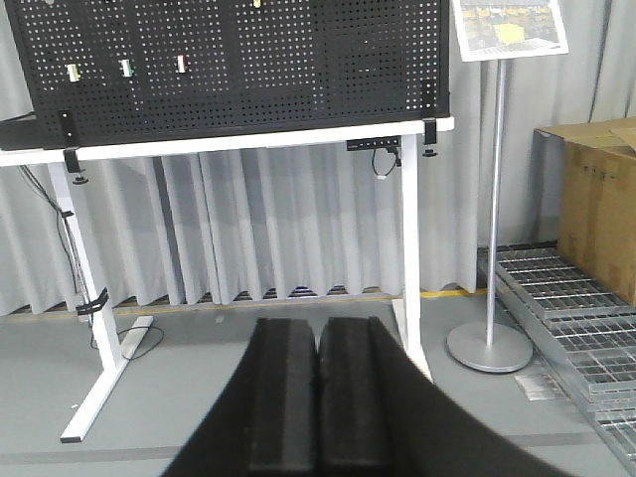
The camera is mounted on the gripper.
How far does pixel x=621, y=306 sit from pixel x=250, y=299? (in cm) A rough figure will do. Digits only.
135
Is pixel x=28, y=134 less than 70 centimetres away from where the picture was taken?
nope
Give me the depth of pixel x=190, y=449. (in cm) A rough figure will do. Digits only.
7
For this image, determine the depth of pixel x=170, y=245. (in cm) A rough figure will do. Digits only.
203
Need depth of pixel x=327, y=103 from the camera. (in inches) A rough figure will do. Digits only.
46
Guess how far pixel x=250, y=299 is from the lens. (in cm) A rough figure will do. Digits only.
212
